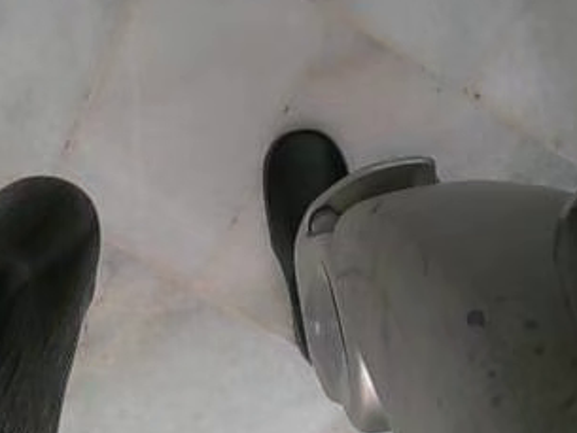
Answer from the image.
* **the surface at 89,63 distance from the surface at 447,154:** 28.8 cm
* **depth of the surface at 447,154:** 60.2 cm
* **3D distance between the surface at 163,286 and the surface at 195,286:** 2.6 cm
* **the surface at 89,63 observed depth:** 57.6 cm
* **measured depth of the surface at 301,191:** 58.0 cm
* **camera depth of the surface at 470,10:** 58.4 cm
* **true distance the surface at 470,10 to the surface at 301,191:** 19.3 cm
